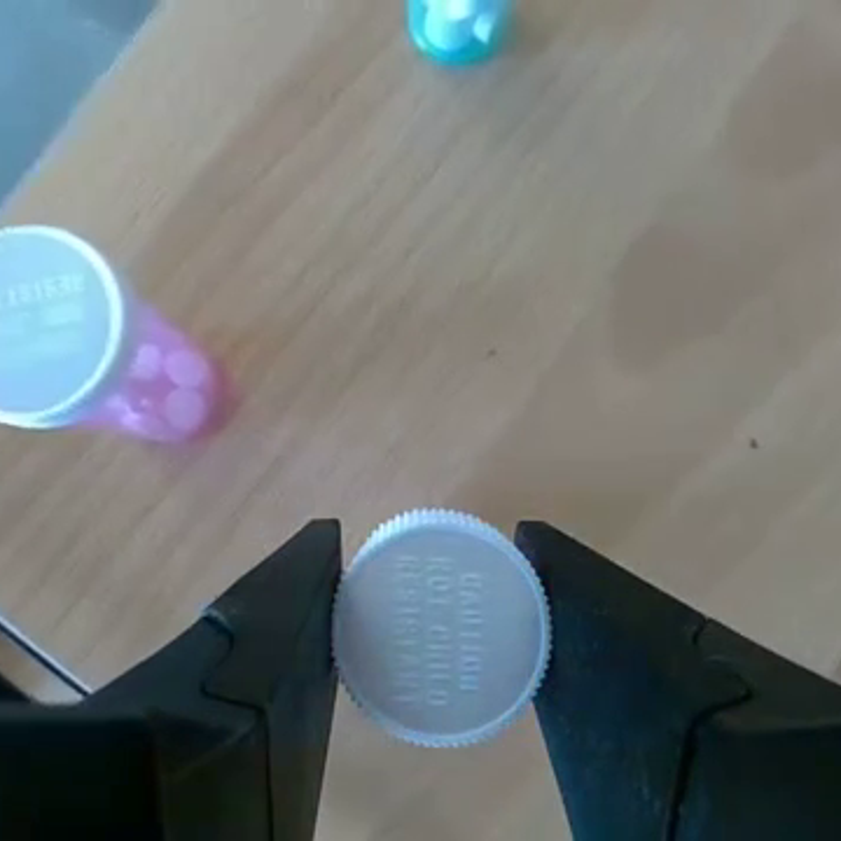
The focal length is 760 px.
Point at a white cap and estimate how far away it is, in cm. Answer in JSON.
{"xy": [442, 634], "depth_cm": 8.9}
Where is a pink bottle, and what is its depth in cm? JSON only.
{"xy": [57, 353], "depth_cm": 9.5}
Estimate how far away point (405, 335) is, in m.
0.156
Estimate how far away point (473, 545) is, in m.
0.090
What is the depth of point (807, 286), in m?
0.152
